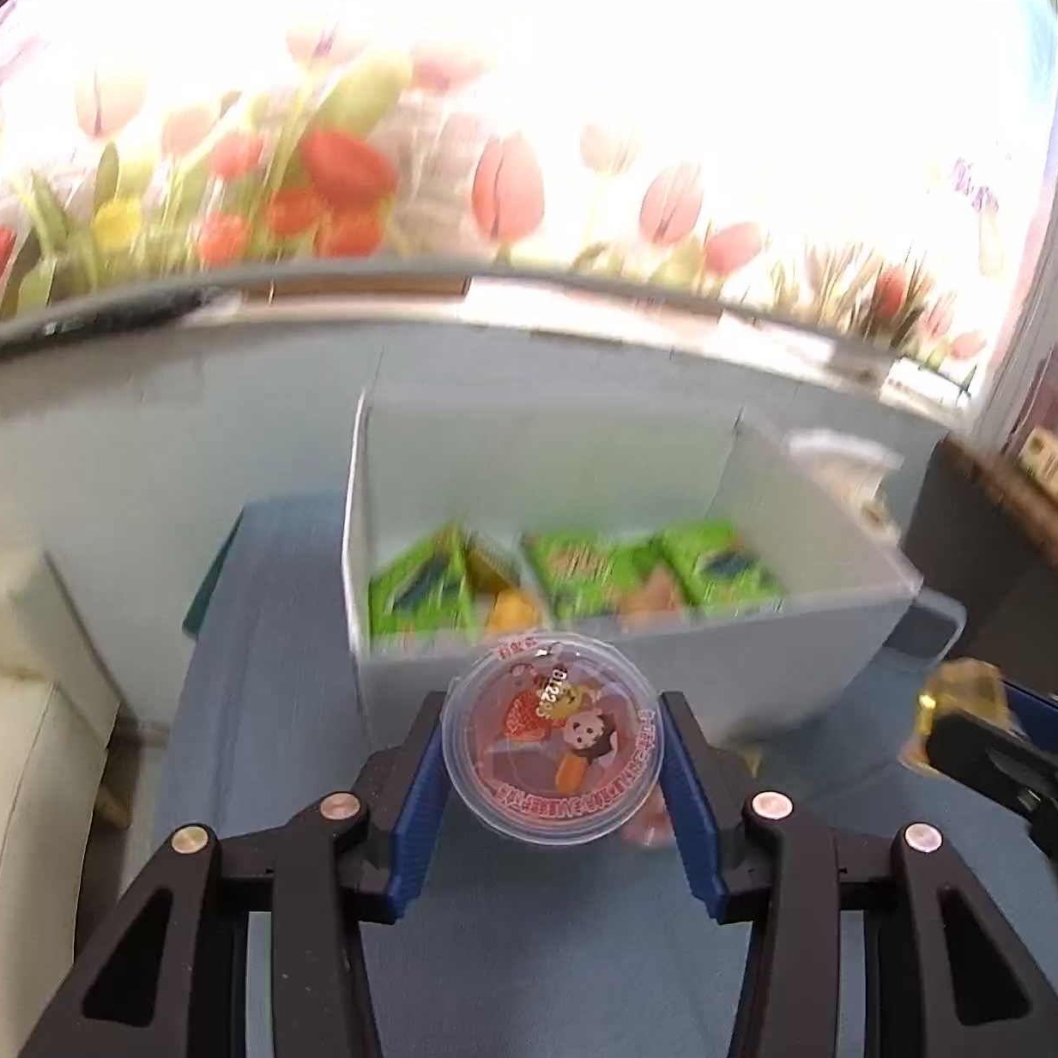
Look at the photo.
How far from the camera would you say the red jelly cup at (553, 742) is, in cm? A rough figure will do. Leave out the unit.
11
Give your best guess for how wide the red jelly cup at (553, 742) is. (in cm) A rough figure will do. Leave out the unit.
5
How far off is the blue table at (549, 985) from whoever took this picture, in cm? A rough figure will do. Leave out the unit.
18
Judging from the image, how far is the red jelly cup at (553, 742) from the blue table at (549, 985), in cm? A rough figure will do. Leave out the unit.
16
